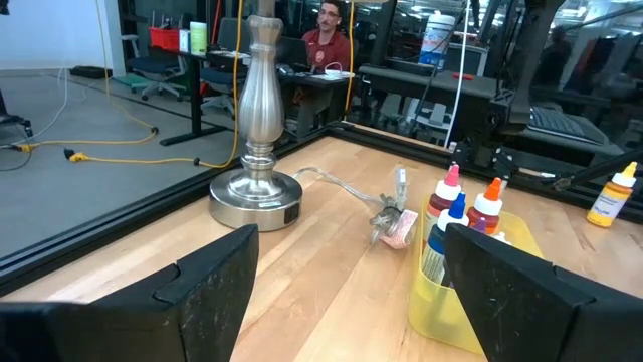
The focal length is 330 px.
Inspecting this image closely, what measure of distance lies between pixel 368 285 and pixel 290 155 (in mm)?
373

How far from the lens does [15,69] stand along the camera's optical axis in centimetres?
309.5

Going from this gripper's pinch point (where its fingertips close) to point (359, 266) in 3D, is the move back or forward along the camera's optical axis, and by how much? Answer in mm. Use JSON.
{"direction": "forward", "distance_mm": 263}

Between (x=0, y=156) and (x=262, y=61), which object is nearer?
(x=262, y=61)

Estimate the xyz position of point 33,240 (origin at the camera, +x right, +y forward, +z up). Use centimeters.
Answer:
(-120.1, 133.0, -23.4)

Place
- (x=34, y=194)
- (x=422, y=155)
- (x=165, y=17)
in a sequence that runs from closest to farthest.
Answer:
1. (x=422, y=155)
2. (x=34, y=194)
3. (x=165, y=17)

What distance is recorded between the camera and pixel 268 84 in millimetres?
376

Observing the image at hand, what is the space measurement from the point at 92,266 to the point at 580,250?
25.05 inches

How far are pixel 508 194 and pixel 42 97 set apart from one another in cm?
379.9

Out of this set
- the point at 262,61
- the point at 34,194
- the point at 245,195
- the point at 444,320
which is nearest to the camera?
the point at 444,320

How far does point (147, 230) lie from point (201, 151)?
2.17 meters

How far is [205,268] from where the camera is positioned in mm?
72

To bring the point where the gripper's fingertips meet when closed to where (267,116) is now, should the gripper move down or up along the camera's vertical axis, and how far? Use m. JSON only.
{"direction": "up", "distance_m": 0.099}

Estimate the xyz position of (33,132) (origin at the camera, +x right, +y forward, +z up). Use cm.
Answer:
(-201.6, 223.1, 36.1)

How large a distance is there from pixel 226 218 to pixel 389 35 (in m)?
0.91

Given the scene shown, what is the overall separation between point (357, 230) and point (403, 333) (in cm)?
16.7

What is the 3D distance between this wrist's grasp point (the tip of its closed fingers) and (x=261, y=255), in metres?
0.27

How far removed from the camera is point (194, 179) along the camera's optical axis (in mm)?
475

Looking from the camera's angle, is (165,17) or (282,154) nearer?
(282,154)

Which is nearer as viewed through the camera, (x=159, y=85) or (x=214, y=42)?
(x=214, y=42)

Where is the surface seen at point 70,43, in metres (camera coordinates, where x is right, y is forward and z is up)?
(-2.596, 3.294, 1.438)

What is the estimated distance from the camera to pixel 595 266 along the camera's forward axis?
451mm

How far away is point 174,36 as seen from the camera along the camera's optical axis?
7.066 feet

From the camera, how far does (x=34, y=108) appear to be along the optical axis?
2.63 meters

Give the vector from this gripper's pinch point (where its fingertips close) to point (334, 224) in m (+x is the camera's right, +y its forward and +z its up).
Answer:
(0.003, 0.338, -0.036)

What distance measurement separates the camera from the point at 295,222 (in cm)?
43.8

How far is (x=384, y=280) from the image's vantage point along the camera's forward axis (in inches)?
14.08
